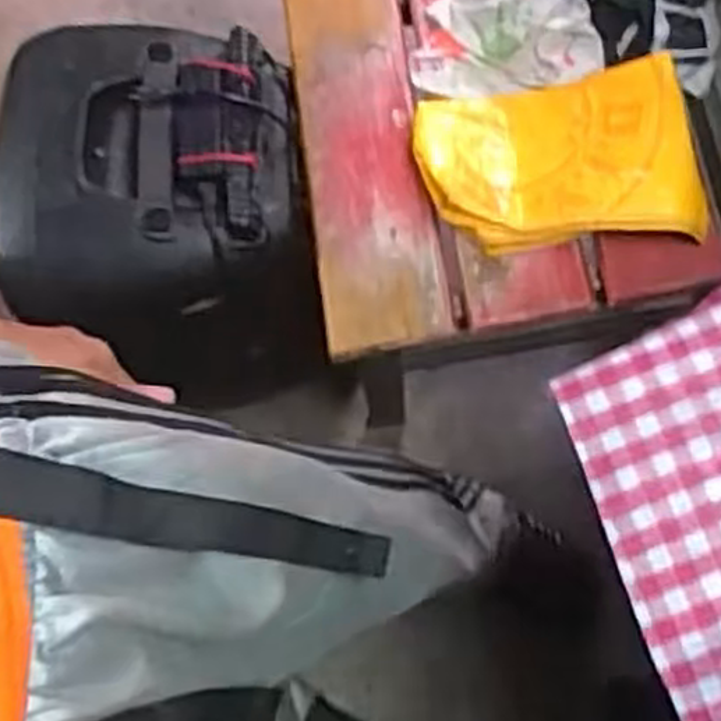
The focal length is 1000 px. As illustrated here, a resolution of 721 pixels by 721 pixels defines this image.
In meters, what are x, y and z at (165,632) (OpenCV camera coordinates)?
(-0.087, 0.124, 0.509)

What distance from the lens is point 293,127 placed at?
971 millimetres

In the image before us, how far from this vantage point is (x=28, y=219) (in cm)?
94.2

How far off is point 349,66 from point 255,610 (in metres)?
0.581

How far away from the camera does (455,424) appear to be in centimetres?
127.4

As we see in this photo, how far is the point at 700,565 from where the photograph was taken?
557mm

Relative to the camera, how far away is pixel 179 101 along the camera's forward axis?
905mm

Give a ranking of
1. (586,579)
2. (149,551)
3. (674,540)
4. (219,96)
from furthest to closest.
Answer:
1. (586,579)
2. (219,96)
3. (674,540)
4. (149,551)

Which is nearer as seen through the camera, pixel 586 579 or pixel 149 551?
pixel 149 551

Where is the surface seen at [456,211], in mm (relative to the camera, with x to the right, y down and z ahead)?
(85, -130, 865)

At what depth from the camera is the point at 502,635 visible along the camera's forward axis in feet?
3.946

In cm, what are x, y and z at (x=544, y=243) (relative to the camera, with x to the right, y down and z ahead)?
(16.3, -10.3, 86.5)

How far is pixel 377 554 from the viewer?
649 millimetres

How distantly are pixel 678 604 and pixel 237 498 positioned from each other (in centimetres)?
24.7

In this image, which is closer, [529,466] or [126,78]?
[126,78]

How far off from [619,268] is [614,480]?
335 millimetres

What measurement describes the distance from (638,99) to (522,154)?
0.118 meters

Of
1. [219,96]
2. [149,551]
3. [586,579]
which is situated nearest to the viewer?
[149,551]

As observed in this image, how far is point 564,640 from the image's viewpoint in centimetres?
118.3

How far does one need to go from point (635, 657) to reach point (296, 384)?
510mm

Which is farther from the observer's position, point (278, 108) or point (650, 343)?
point (278, 108)

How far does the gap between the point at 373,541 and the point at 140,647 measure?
190mm

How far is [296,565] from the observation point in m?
0.590
